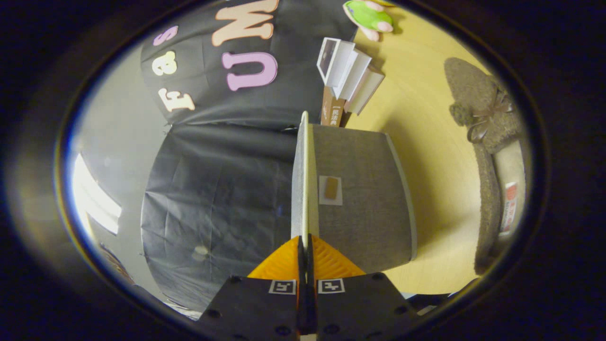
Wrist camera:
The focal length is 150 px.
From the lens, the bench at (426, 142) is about nineteen centimetres away.
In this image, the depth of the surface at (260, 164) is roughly ninety-five centimetres.
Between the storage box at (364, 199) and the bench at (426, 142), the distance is fifteen centimetres.
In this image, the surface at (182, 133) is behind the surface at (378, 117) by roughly sixty-seven centimetres.
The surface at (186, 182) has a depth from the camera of eighty-two centimetres.
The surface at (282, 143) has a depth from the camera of one hundred one centimetres.
